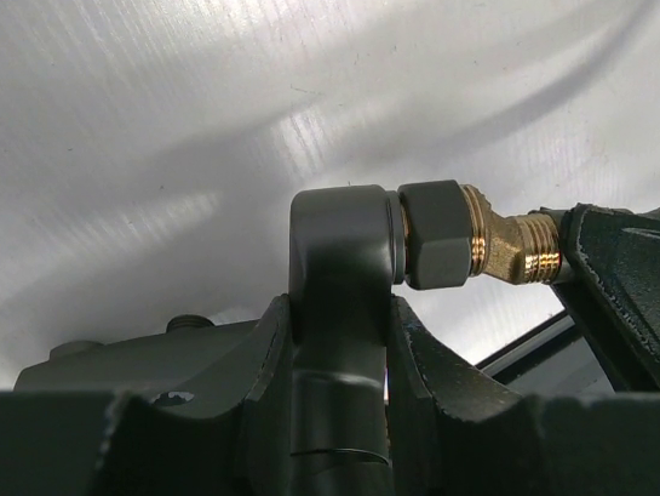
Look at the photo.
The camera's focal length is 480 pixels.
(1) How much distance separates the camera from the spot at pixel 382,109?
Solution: about 0.190 meters
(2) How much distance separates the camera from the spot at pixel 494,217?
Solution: about 0.126 meters
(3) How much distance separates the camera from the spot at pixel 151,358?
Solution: about 0.182 meters
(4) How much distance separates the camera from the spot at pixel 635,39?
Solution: about 0.220 meters
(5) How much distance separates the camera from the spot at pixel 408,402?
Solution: about 0.078 meters
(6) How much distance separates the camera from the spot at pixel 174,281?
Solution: about 0.194 meters
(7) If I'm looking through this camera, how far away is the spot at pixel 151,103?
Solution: about 0.158 meters
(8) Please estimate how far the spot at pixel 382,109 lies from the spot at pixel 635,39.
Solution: about 0.138 meters
